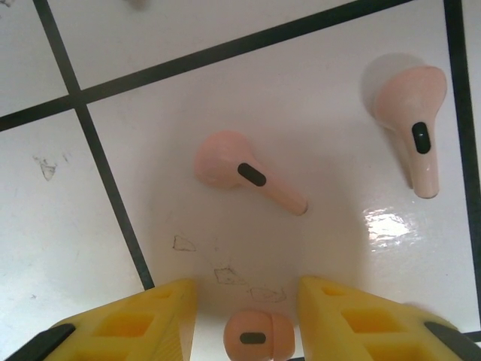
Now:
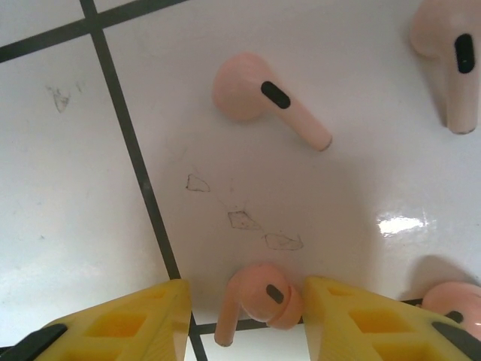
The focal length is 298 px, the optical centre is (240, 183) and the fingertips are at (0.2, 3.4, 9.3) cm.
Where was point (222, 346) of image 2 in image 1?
out of view
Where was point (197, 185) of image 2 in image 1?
[183, 245]
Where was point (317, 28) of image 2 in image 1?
[291, 104]
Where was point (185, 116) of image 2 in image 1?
[169, 184]
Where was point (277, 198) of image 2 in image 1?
[260, 256]
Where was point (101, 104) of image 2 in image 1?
[87, 172]
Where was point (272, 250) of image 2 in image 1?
[257, 302]
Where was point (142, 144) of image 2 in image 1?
[129, 208]
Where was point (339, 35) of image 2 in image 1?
[311, 109]
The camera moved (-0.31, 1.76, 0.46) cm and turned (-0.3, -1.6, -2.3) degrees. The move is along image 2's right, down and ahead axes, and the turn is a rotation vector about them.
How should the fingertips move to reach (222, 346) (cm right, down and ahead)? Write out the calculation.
Match in image 1: out of view, so can't triangulate
Depth ≈ 9.3 cm
Right of the camera = (x - centre x) * depth / focal length = (222 - 240) * 9.3 / 298 = -0.6 cm
Down from the camera = (y - centre y) * depth / focal length = (346 - 183) * 9.3 / 298 = 5.1 cm
Offset = (right, down, depth) - fingertips = (-0.6, 5.1, 9.3) - (0.2, 3.4, 9.3) = (-0.8, 1.7, 0.0) cm
Between the fingers? maybe
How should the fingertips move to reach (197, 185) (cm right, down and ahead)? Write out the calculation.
Match in image 1: (183, 245)
Lens distortion: small
Corrected for the turn = (183, 245) rotated by (0.3, 1.6, 2.3) degrees = (189, 241)
Disparity in y = 241 - 185 = 56 px
Pixels from centre = 241 - 183 = 58 px
Depth = (focal length * move down - pixels from centre * move ahead) / disparity = (298 * 1.76 - 58 * 0.46) / 56 = (524.48 - 26.68) / 56 = 497.8 / 56 = 8.9 cm
Right of the camera = (x - centre x) * depth / focal length = (197 - 240) * 8.9 / 298 = -1.3 cm
Down from the camera = (y - centre y) * depth / focal length = (185 - 183) * 8.9 / 298 = 0.1 cm
Offset = (right, down, depth) - fingertips = (-1.3, 0.1, 8.9) - (0.2, 3.4, 9.3) = (-1.5, -3.3, -0.4) cm
Between the fingers? no
